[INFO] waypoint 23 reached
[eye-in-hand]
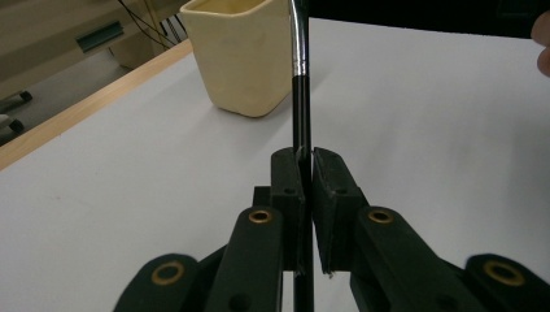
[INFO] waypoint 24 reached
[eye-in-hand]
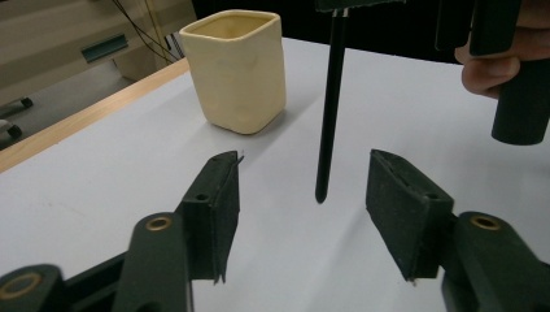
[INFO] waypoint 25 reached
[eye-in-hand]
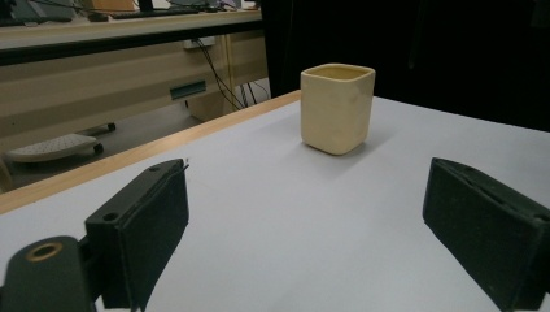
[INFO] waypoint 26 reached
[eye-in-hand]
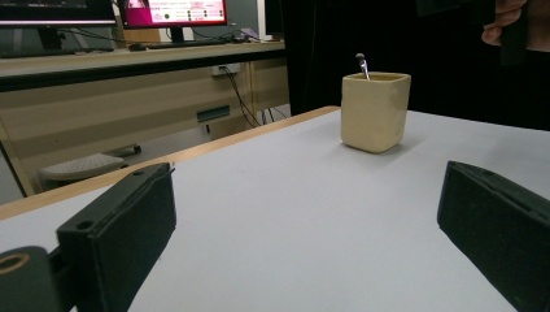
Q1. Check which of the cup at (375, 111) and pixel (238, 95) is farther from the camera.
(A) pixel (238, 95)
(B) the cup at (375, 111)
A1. A

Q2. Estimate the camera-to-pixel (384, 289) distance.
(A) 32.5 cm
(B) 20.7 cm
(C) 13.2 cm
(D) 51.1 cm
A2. B

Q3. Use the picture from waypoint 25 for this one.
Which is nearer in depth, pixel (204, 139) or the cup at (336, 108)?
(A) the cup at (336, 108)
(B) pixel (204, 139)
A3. A

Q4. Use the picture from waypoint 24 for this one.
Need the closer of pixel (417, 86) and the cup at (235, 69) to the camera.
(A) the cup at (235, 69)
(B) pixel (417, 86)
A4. A

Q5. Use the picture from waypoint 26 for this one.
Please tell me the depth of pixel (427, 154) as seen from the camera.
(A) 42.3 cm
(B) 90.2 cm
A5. A

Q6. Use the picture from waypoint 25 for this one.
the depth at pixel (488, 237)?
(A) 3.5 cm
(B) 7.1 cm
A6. B

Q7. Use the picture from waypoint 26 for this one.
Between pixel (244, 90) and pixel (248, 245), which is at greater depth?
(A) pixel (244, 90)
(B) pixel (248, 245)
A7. A

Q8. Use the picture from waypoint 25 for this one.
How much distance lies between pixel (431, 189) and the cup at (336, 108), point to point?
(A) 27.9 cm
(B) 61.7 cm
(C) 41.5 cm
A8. A

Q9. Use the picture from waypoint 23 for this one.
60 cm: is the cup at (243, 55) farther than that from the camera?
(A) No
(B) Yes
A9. A

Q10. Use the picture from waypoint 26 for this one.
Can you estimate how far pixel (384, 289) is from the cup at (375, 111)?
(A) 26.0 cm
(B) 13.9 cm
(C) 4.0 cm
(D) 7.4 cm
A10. A

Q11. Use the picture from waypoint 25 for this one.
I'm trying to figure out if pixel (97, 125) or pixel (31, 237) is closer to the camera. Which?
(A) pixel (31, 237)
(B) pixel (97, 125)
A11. A

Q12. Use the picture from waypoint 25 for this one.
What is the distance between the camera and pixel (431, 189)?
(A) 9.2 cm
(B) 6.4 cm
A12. A

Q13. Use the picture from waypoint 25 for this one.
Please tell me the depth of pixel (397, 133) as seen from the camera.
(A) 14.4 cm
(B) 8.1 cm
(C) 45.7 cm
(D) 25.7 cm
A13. C

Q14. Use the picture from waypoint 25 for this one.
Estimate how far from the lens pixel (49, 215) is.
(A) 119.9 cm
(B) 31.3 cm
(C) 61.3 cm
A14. B

